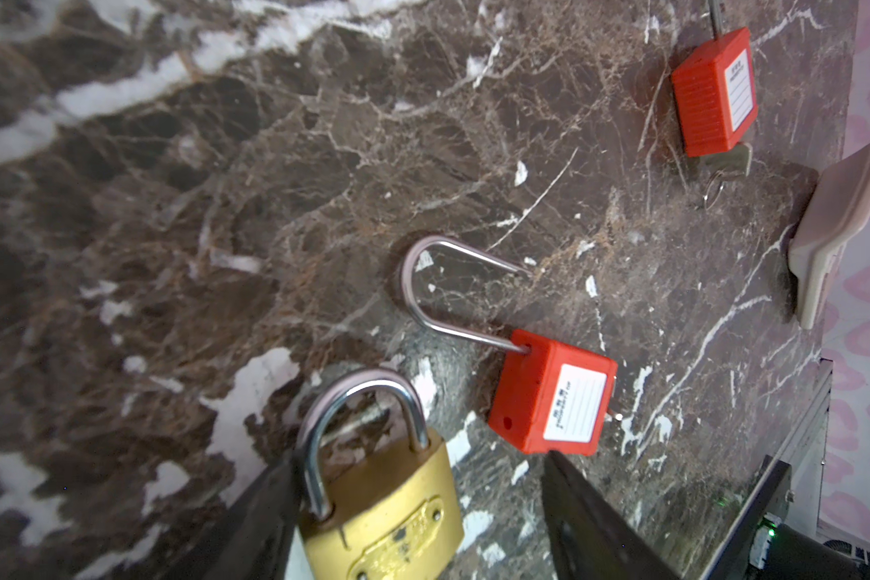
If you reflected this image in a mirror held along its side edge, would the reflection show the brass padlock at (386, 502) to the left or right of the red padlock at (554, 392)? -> right
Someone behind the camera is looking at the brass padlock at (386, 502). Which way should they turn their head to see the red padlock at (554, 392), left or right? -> right
